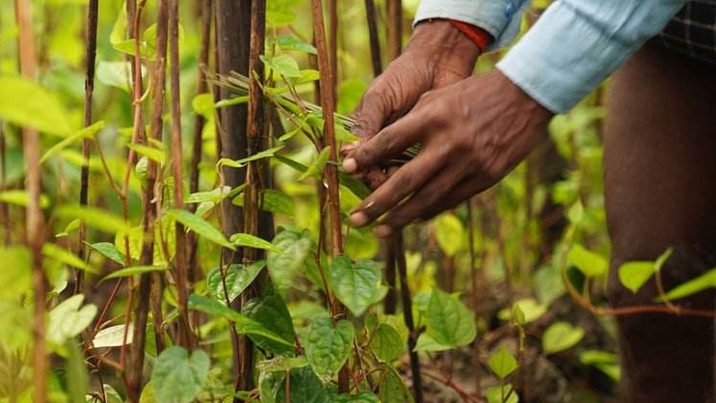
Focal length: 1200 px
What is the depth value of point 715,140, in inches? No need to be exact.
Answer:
70 in or so.
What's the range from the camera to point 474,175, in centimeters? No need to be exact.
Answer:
Close to 145 cm.
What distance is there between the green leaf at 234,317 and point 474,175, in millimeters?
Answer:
About 364 mm.
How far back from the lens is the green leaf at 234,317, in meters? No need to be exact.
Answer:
Estimated at 1.26 m.
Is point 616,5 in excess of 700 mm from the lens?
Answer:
Yes
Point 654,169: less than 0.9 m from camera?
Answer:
No
